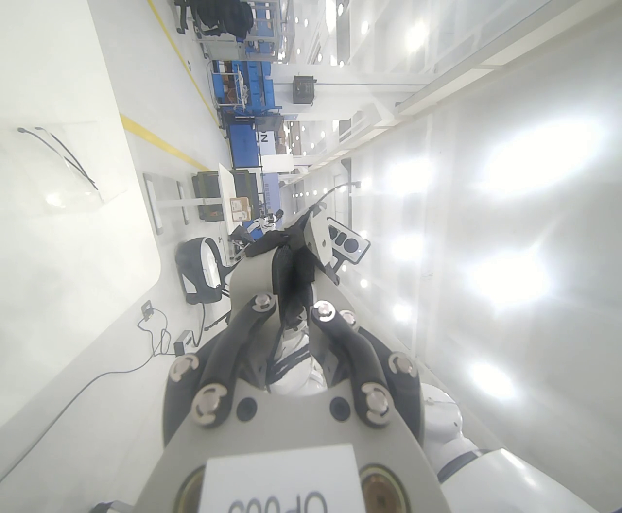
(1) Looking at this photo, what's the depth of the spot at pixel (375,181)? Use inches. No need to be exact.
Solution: 253
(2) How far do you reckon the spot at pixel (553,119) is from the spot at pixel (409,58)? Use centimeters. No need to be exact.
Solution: 341
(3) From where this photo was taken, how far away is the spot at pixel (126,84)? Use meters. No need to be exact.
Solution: 1.64
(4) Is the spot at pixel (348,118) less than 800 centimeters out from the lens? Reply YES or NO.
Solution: YES.
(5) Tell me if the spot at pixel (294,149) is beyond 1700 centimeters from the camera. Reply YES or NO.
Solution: NO.
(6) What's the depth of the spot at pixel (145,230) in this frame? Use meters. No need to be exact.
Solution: 0.45
